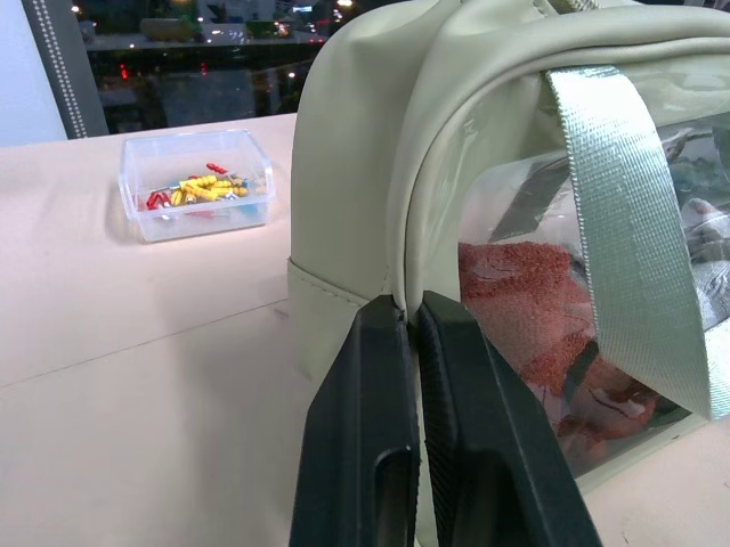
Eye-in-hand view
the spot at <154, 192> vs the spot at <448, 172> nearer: the spot at <448, 172>
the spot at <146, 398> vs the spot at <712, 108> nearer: the spot at <712, 108>
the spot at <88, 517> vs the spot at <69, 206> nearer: the spot at <88, 517>
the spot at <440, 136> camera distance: 90 mm
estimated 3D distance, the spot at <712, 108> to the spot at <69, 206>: 421 mm
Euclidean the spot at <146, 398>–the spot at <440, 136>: 184 mm
